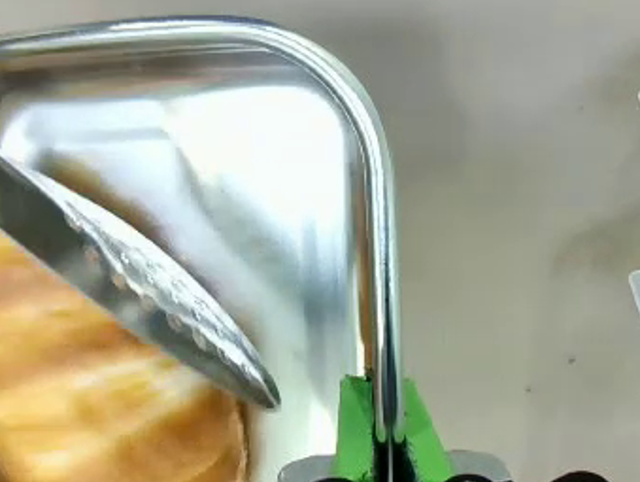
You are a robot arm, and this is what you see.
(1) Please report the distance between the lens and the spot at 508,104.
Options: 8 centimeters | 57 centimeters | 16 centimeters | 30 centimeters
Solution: 30 centimeters
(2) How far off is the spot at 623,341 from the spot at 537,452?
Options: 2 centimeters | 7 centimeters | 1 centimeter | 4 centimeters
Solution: 7 centimeters
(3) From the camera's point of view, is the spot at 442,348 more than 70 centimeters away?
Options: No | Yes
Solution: No
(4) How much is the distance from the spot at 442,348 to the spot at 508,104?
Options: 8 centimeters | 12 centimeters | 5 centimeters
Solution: 12 centimeters
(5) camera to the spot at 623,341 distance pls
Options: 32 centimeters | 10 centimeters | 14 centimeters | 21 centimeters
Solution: 32 centimeters
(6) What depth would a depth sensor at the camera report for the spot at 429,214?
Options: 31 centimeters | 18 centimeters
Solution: 31 centimeters
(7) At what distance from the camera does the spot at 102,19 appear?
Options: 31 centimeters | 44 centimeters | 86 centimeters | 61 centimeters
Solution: 31 centimeters
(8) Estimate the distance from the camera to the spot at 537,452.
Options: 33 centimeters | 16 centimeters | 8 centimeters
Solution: 33 centimeters
